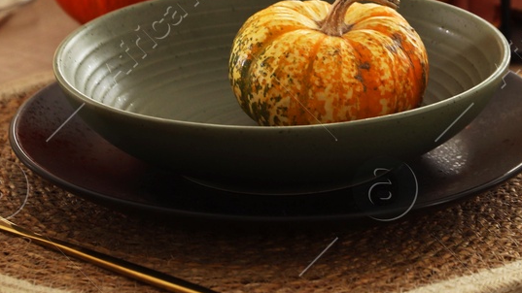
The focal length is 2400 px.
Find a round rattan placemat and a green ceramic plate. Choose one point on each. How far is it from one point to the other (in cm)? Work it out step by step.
Round rattan placemat: pixel (241, 255), depth ≈ 113.1 cm
Green ceramic plate: pixel (202, 113), depth ≈ 122.7 cm
Offset across the image ≈ 7.1 cm
Depth offset = 122.7 − 113.1 = 9.6 cm
Straight-line distance = √(offset across the image² + depth offset²) = √(7.1² + 9.6²) = 11.9 cm
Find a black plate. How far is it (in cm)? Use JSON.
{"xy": [364, 201], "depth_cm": 115.0}
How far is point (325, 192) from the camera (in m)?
1.16
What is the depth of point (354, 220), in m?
1.16
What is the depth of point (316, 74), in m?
1.16
